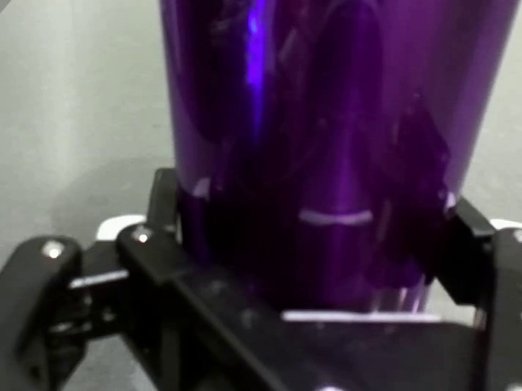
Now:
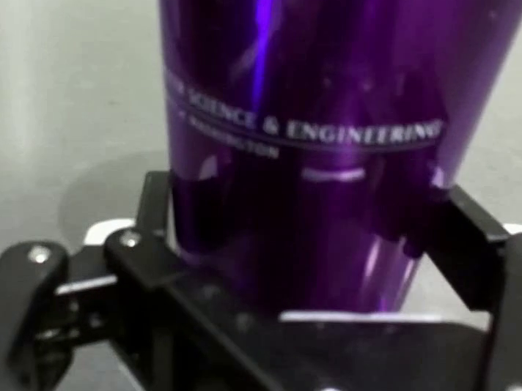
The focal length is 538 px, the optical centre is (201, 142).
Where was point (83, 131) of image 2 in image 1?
[128, 152]
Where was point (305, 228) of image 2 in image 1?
moved
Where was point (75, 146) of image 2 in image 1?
[122, 166]
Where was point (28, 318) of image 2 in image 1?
on the gripper
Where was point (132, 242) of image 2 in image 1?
on the gripper
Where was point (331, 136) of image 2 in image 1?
moved
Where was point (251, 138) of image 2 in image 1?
moved
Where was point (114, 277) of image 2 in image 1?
on the gripper
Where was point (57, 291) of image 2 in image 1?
on the gripper
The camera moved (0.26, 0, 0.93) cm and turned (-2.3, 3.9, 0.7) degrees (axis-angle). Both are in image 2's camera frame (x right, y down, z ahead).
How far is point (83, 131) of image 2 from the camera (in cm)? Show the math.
Match in image 1: (128, 152)
Lens distortion: small
Corrected for the turn = (128, 152) rotated by (2.3, -3.9, -0.7) degrees = (90, 132)
Shift in x = 90 - 83 = 7 px, too small to triangulate
Estimated depth ≈ 30.9 cm
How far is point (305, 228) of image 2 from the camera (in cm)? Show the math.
Match in image 1: it moved, so can't triangulate
Estimated depth ≈ 11.5 cm
